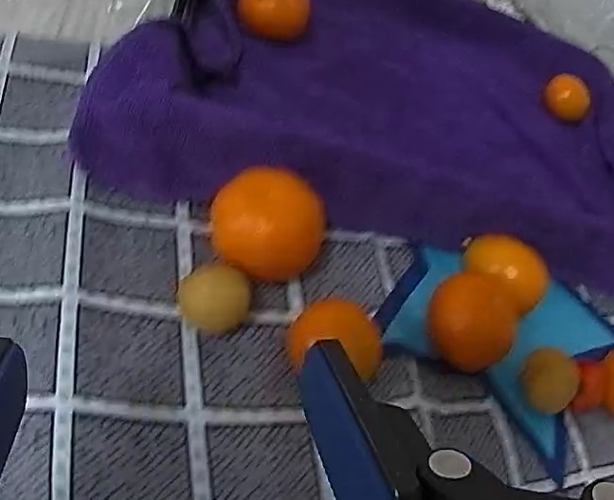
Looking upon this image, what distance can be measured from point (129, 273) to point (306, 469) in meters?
0.092

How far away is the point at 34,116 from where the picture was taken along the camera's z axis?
0.227 metres

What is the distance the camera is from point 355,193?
0.238 meters

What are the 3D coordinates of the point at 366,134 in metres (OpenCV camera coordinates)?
(0.031, -0.057, 0.292)

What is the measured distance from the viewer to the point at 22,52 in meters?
0.240

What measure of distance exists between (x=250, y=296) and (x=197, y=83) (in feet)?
0.353

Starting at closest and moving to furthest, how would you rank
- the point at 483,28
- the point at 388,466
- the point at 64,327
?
1. the point at 388,466
2. the point at 64,327
3. the point at 483,28

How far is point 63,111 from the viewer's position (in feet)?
0.767

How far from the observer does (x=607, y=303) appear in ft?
0.957

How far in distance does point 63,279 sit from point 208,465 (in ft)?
0.265

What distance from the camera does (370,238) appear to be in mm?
254

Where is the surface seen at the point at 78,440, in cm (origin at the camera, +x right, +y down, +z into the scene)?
(-6.6, 5.9, 15.9)

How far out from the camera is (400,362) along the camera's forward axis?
0.218m

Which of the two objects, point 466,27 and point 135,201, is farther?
point 466,27

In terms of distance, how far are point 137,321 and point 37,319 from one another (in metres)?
0.034

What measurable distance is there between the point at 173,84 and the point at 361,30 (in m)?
0.189

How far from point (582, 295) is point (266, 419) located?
190 mm

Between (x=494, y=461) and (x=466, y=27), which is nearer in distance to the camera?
(x=494, y=461)

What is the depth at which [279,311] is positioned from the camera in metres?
0.217

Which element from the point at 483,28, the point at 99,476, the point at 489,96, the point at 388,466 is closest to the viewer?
the point at 388,466

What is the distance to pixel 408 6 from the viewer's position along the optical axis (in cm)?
37.7

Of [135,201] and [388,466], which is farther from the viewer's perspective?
[135,201]

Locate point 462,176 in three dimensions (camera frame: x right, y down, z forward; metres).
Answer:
(0.068, -0.030, 0.244)
